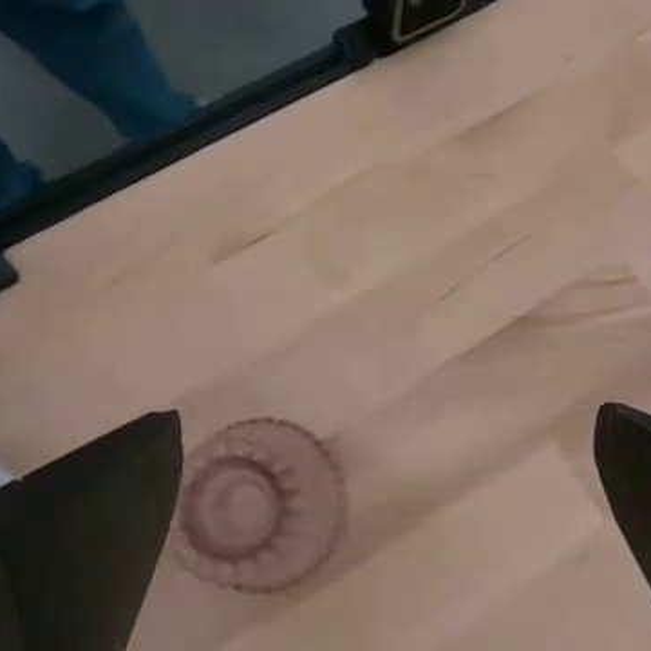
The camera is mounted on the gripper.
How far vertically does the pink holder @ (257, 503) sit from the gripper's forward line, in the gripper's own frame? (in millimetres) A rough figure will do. About 42 millimetres down.
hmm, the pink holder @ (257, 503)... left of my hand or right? For the pink holder @ (257, 503), it's left.
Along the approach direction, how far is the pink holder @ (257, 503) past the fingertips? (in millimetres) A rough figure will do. The pink holder @ (257, 503) is 34 millimetres ahead.
